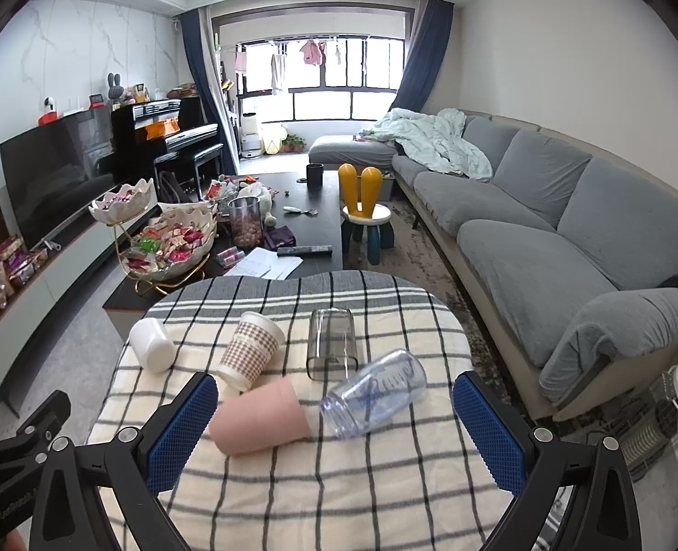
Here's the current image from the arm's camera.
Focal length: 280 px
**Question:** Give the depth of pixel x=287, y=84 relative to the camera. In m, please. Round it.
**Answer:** It's 3.84 meters away.

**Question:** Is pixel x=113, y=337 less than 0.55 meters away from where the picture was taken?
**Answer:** no

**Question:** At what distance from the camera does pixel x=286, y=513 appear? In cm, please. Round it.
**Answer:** The depth is 22 centimeters.

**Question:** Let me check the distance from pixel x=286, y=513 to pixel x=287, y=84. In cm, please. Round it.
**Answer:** About 502 centimeters, straight-line.

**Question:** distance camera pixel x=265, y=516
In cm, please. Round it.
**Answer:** I'd say 22 centimeters.

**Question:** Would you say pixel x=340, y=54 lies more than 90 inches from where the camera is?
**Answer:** yes

